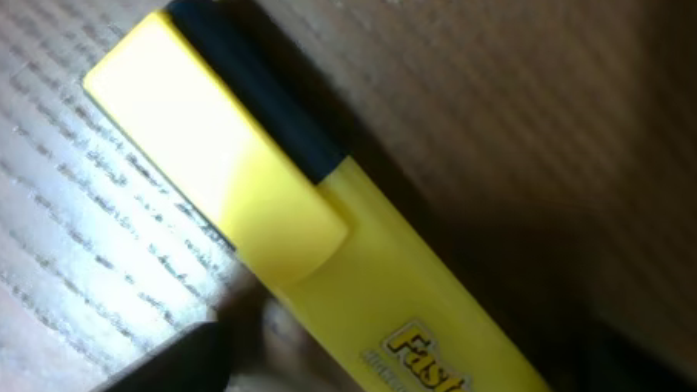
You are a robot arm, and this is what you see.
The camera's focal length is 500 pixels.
the point at (116, 372) minus the point at (117, 57) depth: 3 cm
3D distance between the point at (342, 294) and the point at (310, 119): 3 cm
depth of the point at (66, 68): 9 cm
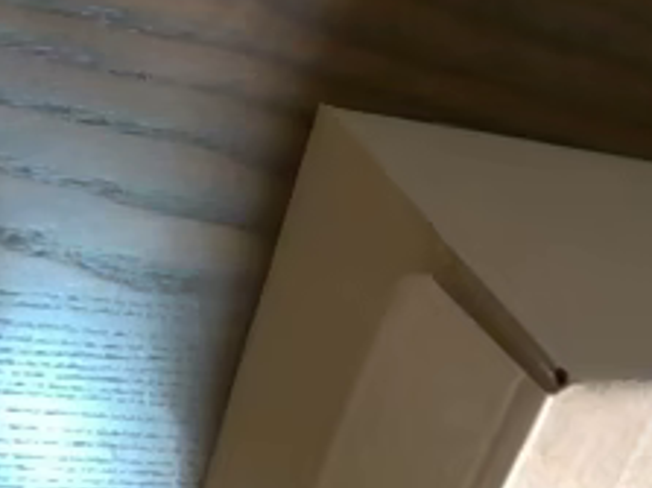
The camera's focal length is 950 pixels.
the point at (179, 469) minus the point at (156, 4) depth: 6 cm
3D distance between the point at (285, 460) and the point at (156, 4): 10 cm
depth of the point at (592, 244): 18 cm
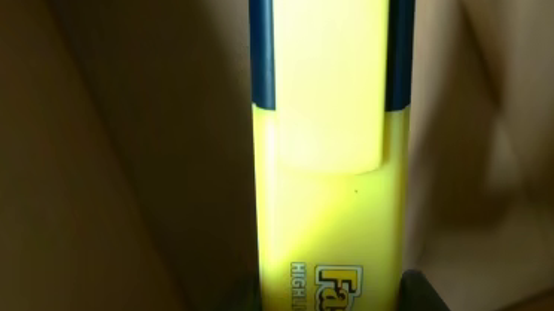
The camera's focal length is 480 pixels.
3D distance between the point at (207, 51) and the point at (381, 308): 11 cm
depth of the point at (486, 84): 16 cm
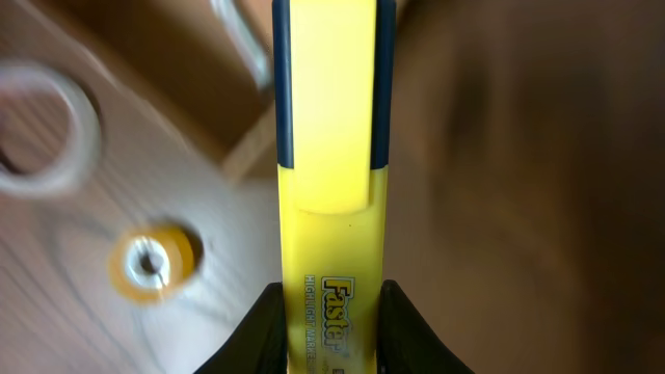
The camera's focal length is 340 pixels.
3D distance between the point at (230, 284) and the point at (216, 208): 6 cm
depth of the point at (37, 247): 26 cm
